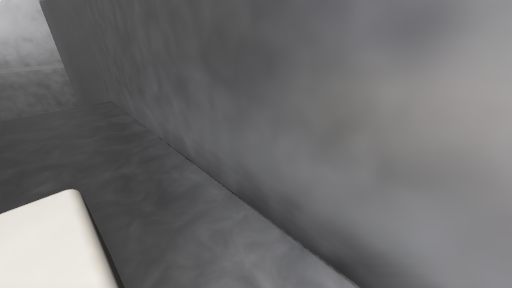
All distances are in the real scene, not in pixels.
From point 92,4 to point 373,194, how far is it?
0.988 m

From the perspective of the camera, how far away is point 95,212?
0.363 meters

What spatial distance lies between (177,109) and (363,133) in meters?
0.427

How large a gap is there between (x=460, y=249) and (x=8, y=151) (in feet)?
2.826

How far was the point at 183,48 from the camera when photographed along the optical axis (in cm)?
41.3

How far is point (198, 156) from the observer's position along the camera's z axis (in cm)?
52.5

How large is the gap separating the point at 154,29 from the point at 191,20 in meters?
0.159

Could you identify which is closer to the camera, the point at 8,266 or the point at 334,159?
the point at 8,266

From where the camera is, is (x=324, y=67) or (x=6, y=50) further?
(x=6, y=50)

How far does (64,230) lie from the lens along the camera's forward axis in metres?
0.181

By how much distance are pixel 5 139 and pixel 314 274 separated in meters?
0.840

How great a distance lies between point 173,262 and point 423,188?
291 mm

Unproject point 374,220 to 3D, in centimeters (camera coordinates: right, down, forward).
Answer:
(12.9, 8.3, 24.2)

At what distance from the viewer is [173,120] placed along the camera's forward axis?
1.850 ft

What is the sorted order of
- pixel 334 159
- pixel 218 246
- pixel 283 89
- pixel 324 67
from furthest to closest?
pixel 218 246 > pixel 283 89 > pixel 334 159 > pixel 324 67

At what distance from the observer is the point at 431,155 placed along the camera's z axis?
0.184 m

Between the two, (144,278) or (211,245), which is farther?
(211,245)

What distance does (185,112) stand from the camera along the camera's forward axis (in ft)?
1.632

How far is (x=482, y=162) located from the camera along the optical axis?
0.533 feet

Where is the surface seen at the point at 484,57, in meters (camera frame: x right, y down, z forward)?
(0.148, -0.056, 0.145)

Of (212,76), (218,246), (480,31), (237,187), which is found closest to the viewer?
(480,31)

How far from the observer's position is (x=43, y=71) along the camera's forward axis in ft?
6.451

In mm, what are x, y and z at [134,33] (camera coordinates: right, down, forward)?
(-306, -278, 561)
